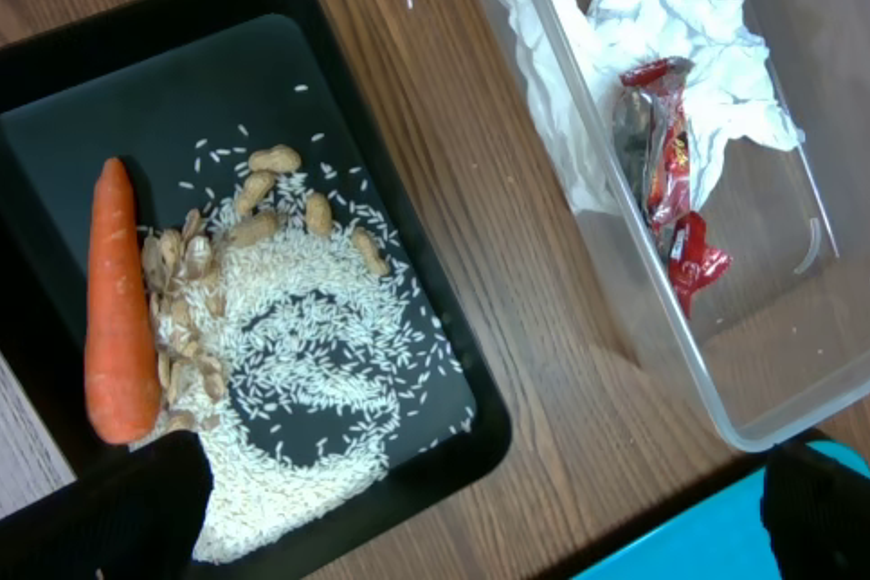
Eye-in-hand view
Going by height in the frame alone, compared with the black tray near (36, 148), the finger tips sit lower.
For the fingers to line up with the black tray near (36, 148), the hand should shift 22 cm to the left.
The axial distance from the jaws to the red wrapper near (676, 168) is 22 cm.
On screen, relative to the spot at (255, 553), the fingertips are higher.
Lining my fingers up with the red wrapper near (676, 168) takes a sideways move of 10 cm to the right.
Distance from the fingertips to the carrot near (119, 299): 24 cm.
